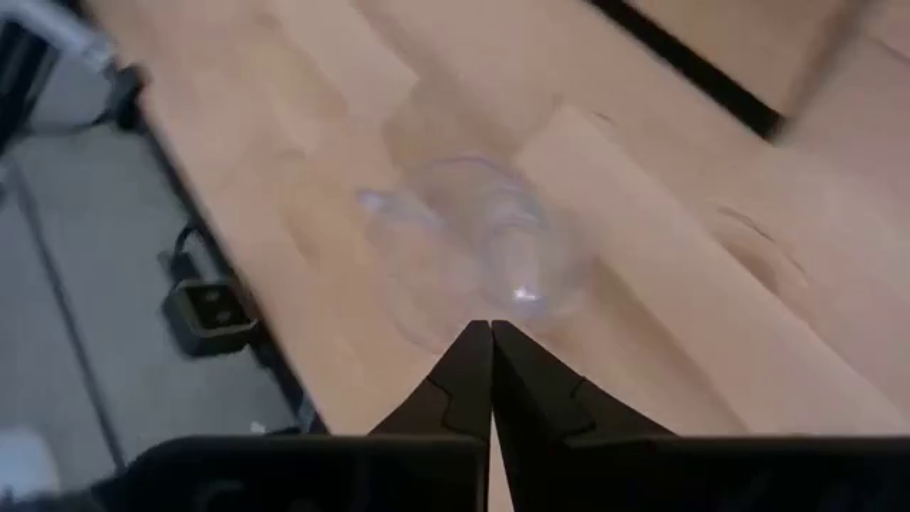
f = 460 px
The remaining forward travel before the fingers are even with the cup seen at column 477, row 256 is 138 millimetres.
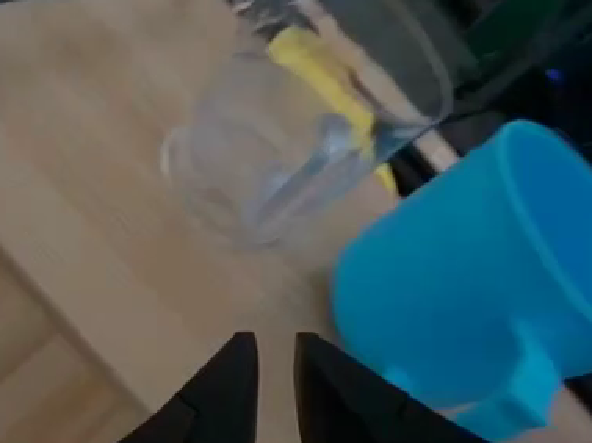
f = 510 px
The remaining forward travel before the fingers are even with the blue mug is 43 millimetres.
